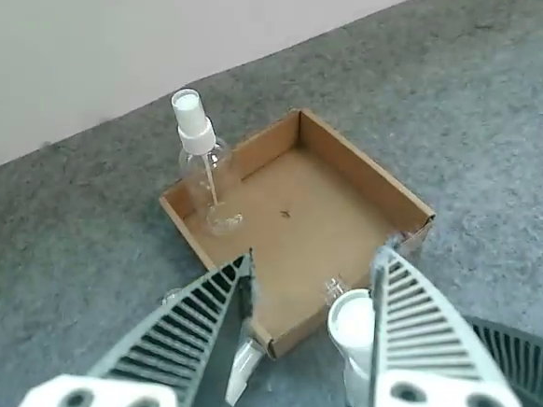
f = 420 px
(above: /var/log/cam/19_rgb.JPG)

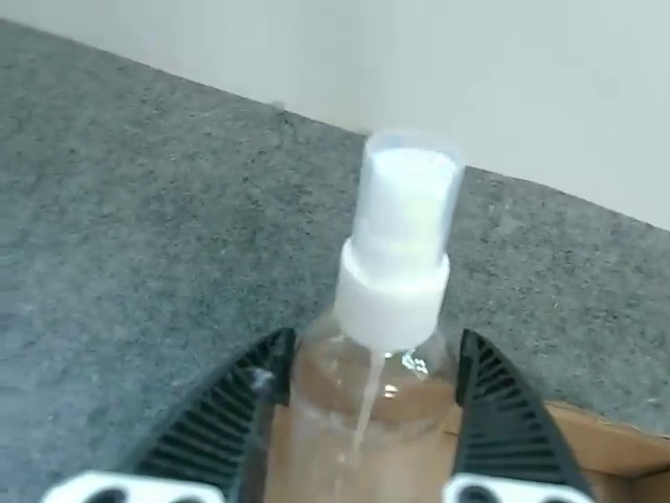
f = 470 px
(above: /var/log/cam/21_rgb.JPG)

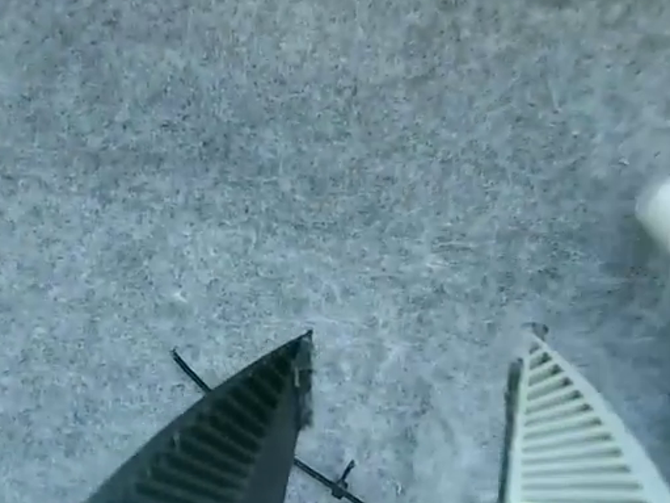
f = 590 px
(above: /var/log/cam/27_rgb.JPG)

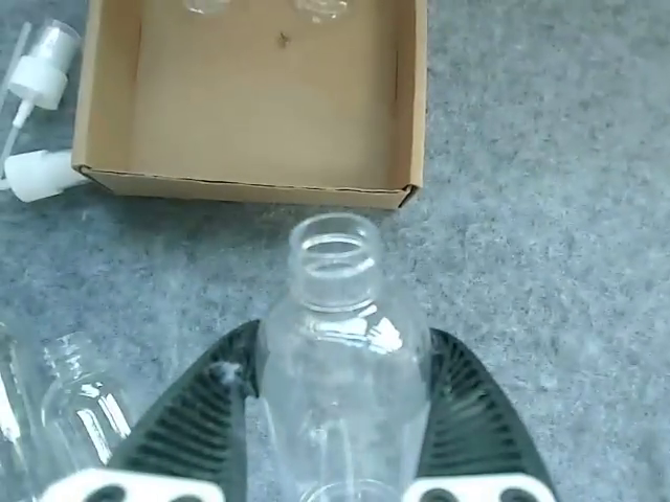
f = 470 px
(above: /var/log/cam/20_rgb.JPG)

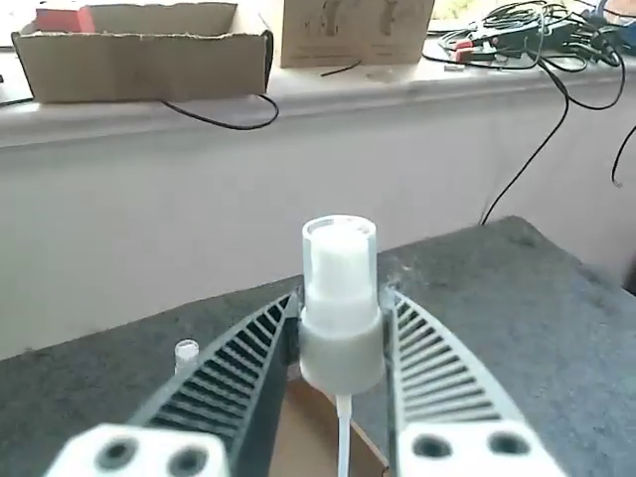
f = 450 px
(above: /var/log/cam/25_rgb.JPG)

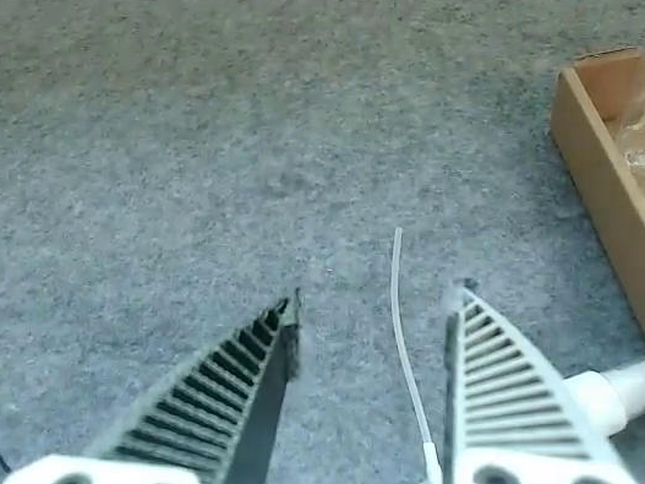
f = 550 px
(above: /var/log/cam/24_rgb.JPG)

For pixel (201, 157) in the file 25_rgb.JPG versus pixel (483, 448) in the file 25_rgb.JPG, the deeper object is pixel (201, 157) in the file 25_rgb.JPG.
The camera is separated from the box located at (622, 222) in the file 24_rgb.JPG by twenty-two centimetres.
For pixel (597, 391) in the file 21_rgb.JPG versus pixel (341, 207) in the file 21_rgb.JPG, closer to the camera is pixel (597, 391) in the file 21_rgb.JPG.
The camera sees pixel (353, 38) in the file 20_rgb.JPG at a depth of twenty-six centimetres.
